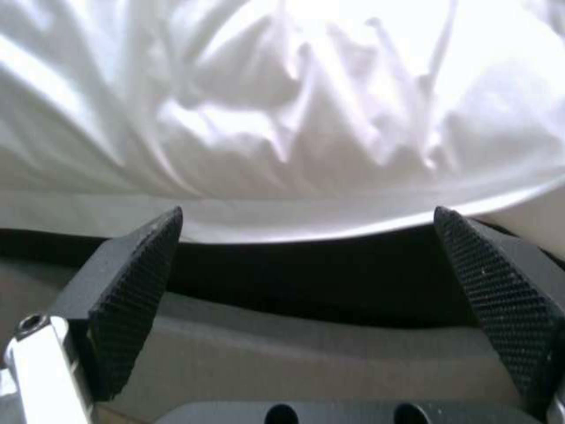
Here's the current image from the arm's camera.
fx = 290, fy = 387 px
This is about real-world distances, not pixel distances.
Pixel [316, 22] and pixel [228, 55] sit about 80 millimeters from each other.
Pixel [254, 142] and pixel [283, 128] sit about 30 millimeters from each other.
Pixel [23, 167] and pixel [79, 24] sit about 129 millimeters from each other.
